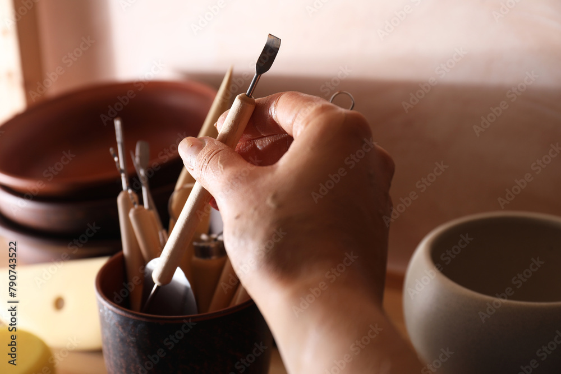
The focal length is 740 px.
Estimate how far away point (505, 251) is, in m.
0.57
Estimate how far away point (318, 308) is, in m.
0.37
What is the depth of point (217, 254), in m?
0.52
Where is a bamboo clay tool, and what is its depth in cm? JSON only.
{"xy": [197, 190], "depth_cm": 42.7}
